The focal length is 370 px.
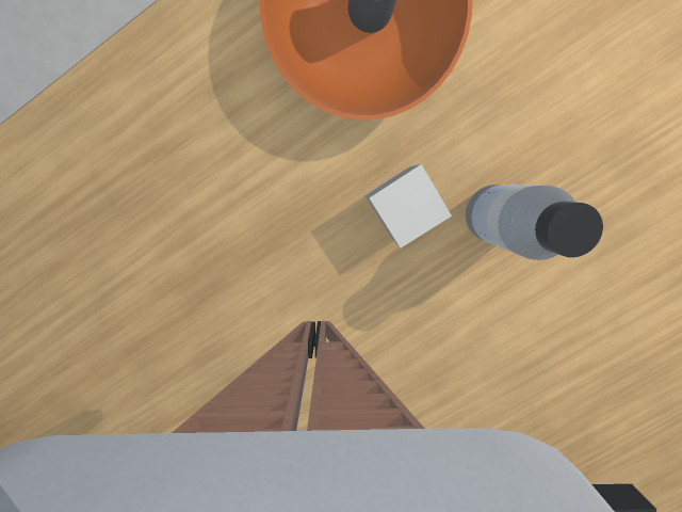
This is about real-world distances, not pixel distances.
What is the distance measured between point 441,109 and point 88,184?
0.288m

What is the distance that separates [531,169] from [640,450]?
0.954 ft

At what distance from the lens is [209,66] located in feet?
0.930

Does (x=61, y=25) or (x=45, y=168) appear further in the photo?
(x=61, y=25)

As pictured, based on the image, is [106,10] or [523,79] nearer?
[523,79]

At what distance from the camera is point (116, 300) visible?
32.0cm

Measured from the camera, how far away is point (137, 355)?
1.082 feet

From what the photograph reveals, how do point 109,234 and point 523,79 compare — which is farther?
point 109,234

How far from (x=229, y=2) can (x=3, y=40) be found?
1.243 metres

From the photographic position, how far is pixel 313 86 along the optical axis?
0.878 feet

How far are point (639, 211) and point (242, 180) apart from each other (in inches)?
12.91

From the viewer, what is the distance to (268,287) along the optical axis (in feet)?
1.044

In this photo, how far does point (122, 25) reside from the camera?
104.7cm

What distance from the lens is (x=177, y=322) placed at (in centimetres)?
32.4

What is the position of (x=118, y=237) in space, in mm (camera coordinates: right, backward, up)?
(-184, -309, 15)

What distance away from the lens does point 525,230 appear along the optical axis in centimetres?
22.1

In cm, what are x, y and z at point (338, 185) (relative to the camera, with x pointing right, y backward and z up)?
(-0.2, -30.2, 5.7)
